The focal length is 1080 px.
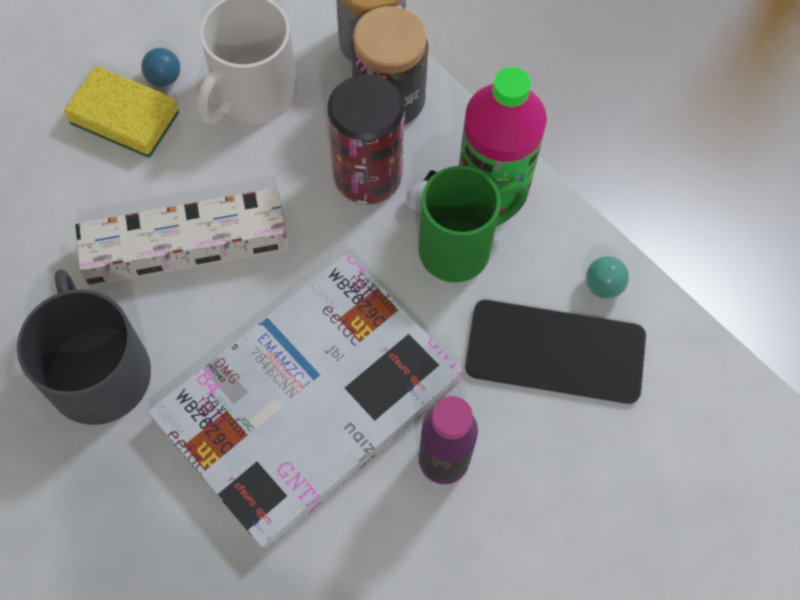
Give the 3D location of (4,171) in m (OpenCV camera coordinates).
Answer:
(-0.376, -0.122, 1.029)

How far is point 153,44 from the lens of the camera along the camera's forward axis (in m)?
1.088

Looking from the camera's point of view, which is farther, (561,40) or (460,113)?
(561,40)

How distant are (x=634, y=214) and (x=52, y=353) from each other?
1.333m

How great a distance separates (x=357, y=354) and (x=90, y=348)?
0.781 ft

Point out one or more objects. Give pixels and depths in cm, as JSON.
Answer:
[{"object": "sponge", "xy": [122, 111], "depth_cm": 102.7}, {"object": "book", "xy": [305, 399], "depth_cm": 91.7}]

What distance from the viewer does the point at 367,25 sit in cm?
97.3

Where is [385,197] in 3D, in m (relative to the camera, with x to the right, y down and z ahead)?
(-0.014, -0.096, 1.013)

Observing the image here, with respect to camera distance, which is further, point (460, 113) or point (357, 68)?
point (460, 113)

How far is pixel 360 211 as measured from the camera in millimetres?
1017

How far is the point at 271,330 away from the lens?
941mm

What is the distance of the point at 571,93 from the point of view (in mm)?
2136

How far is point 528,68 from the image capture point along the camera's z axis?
2.158 meters

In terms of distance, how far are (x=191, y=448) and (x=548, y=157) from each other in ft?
4.351

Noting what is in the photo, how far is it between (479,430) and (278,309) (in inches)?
8.06

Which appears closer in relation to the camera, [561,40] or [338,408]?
[338,408]

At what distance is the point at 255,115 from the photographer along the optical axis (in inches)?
40.94

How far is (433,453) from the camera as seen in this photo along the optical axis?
0.840m
